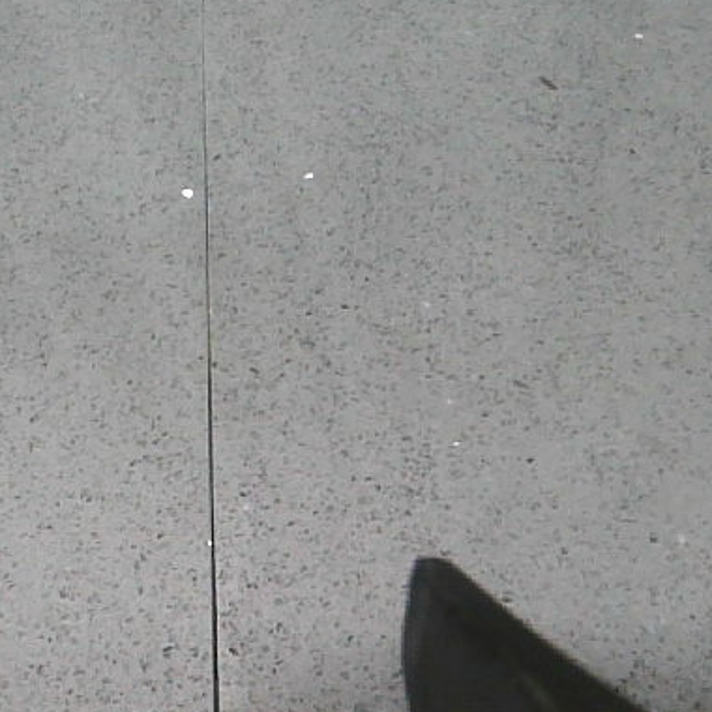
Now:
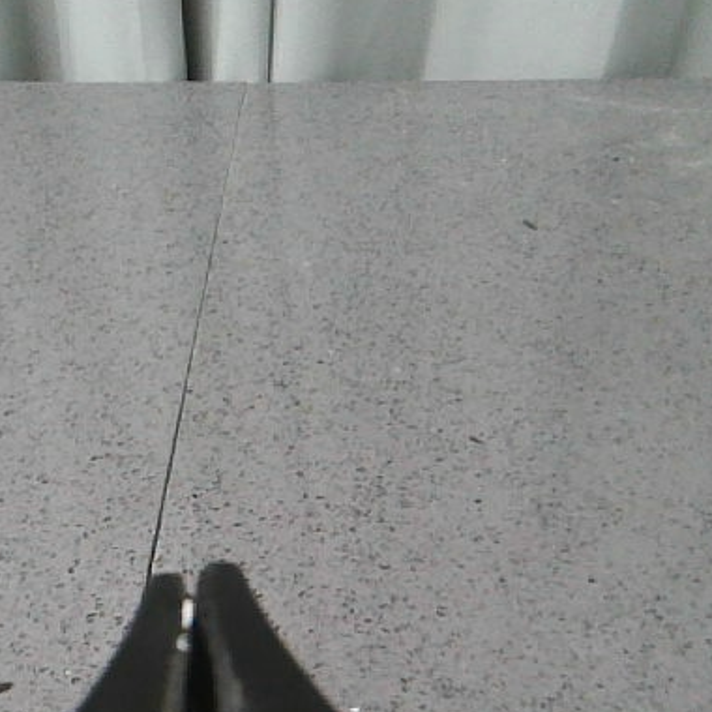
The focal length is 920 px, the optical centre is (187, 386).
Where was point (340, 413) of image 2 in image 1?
[374, 370]
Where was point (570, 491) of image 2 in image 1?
[623, 435]
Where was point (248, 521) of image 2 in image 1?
[301, 518]
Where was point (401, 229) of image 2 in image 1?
[408, 110]
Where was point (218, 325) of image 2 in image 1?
[229, 273]
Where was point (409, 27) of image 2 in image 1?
out of view
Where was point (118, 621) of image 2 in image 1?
[195, 652]
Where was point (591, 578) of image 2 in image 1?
[652, 536]
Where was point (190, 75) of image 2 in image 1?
out of view
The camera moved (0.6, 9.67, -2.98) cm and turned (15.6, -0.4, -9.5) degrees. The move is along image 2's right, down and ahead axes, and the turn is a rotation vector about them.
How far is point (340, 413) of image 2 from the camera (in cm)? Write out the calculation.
Match in image 1: (374, 370)
Lens distortion: small
With the camera's turn undone = (374, 370) rotated by (-15.6, 0.4, 9.5) degrees = (367, 658)
Disparity in y = 658 - 413 = 245 px
Pixels from centre = 658 - 386 = 272 px
Depth = (focal length · move down - pixels from centre · move ahead) / disparity = (920 · 9.67 - 272 · (-2.98)) / 245 = (8896.4 - (-810.56)) / 245 = 9706.96 / 245 = 39.6 cm
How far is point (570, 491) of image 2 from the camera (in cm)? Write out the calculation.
Match in image 1: (623, 435)
Lens distortion: small
With the camera's turn undone = (623, 435) rotated by (-15.6, 0.4, 9.5) degrees = (623, 775)
Disparity in y = 775 - 491 = 284 px
Pixels from centre = 775 - 386 = 389 px
Depth = (focal length · move down - pixels from centre · move ahead) / disparity = (920 · 9.67 - 389 · (-2.98)) / 284 = (8896.4 - (-1159.22)) / 284 = 10055.62 / 284 = 35.4 cm
